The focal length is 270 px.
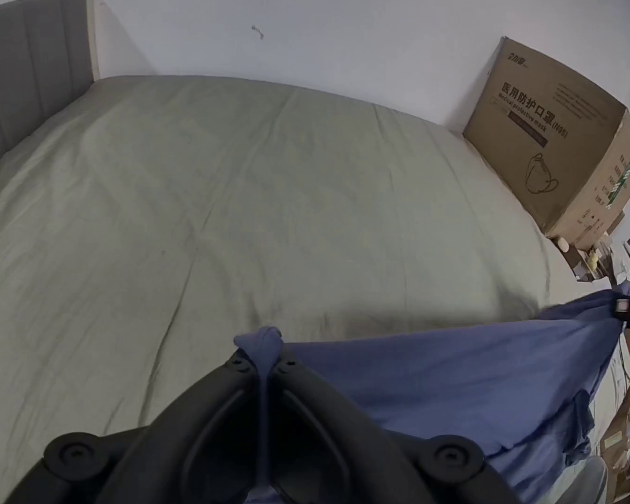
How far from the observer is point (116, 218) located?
10.92 inches

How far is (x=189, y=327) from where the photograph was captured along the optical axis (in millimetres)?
233

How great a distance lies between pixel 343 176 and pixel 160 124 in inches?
15.19

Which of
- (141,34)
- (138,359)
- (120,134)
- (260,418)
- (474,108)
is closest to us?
(260,418)

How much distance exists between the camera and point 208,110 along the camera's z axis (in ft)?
1.72

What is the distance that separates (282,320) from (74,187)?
368mm

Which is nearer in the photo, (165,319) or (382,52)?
(165,319)

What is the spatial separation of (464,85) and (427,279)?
0.96 meters

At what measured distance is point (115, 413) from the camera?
0.16 metres

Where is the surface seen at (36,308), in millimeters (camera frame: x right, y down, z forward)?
(-292, 71, 173)

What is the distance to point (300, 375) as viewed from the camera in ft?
0.28

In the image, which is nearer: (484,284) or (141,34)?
(484,284)

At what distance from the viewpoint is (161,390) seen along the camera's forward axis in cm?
18.9

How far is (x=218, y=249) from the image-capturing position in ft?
0.98

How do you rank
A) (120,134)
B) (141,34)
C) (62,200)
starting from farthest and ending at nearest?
(141,34)
(120,134)
(62,200)

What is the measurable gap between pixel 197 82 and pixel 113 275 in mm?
689

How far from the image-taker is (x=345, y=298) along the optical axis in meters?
0.31

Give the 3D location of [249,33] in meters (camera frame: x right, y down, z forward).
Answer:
(-0.176, -0.694, 0.638)

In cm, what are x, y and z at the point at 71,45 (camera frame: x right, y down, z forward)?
(-67.8, -60.7, 37.7)

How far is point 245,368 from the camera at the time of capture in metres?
0.09

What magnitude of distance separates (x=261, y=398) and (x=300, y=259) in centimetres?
23.9

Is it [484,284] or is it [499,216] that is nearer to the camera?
[484,284]

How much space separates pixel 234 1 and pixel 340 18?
342 millimetres
